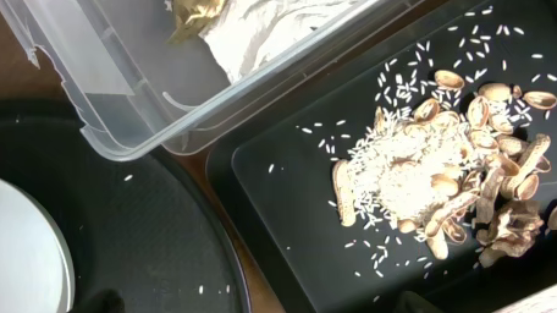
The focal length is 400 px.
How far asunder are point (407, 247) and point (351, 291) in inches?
2.13

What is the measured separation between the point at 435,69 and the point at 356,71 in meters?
0.055

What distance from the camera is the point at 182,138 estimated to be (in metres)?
0.301

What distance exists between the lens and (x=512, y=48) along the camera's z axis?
0.920ft

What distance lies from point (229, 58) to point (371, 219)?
157 millimetres

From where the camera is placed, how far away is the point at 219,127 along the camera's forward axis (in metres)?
0.303

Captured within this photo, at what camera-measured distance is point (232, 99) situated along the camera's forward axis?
0.219 m

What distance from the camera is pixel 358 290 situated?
30.4cm

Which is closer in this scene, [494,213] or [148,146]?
[148,146]

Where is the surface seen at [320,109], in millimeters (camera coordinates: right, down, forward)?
(30, -34, 295)

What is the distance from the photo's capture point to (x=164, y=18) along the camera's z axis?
0.298 m

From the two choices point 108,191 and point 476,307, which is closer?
point 476,307

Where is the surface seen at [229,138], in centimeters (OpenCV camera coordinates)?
(-3.7, -1.3, 29.6)

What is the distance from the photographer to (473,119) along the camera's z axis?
0.931ft

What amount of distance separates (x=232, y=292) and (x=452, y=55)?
23.9 cm

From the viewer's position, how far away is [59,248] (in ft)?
1.046

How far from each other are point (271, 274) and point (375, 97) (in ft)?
0.494

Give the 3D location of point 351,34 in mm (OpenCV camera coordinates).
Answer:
(51, -87, 288)

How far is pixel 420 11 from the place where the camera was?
0.283 meters

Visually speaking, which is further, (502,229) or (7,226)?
(7,226)

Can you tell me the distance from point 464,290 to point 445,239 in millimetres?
39

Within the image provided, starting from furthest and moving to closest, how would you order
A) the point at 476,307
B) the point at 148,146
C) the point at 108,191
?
the point at 108,191, the point at 476,307, the point at 148,146

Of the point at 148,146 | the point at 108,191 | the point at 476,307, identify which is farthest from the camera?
the point at 108,191
